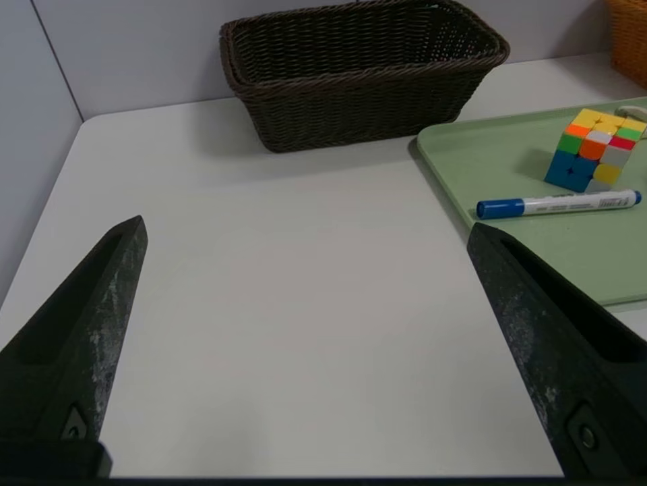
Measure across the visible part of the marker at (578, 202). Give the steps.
Actual span ≈ 14.6 cm
Edge pixels: (475, 211), (641, 197)
Span in the image = √((641 - 475)² + (211 - 197)²) = 167 px
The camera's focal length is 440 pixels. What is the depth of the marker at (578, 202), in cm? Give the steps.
Depth = focal length · actual span / span in the image = 440 · 14.6 / 167 = 38.5 cm
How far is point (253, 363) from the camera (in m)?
0.324
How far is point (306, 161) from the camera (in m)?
0.498
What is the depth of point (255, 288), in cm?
37.5
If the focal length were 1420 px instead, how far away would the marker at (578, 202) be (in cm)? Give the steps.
Depth = focal length · actual span / span in the image = 1420 · 14.6 / 167 = 124.1 cm
